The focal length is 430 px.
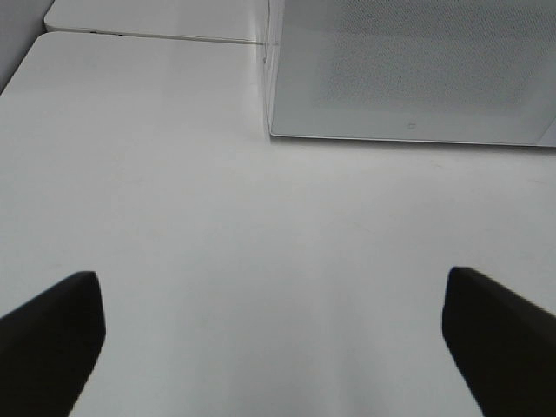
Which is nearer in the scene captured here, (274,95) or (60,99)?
(274,95)

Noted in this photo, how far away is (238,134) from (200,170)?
77mm

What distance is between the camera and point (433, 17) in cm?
41.7

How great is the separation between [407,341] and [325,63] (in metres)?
0.280

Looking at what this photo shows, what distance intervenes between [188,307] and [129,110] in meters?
0.290

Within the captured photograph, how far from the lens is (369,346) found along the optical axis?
1.211ft

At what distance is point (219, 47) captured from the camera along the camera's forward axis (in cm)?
66.8

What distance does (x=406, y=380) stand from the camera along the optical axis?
0.352m

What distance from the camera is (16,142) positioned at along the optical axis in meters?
0.501

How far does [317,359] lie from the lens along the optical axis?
35.9 cm

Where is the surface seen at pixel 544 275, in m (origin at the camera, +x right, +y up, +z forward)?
(0.265, -0.085, 0.428)

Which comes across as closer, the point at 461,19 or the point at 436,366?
the point at 436,366

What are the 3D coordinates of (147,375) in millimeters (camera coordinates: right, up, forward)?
(-102, -147, 340)

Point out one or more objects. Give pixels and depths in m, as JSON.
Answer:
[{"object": "white tabletop", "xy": [175, 190], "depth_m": 0.470}]

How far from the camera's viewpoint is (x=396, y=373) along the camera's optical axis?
355mm

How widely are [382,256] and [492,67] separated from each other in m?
0.234

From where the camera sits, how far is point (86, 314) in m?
0.109

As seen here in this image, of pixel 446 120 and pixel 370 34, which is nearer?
pixel 370 34
